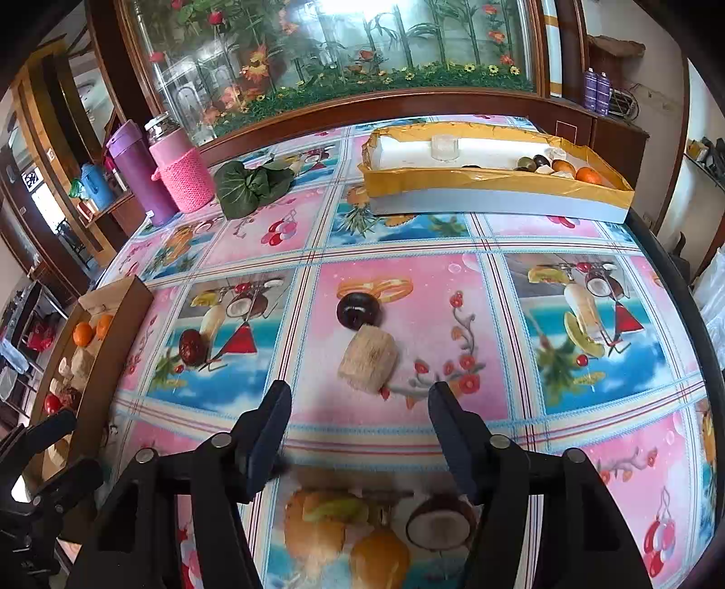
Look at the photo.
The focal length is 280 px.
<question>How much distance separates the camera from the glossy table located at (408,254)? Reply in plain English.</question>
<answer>Looks like 21.2 centimeters.</answer>
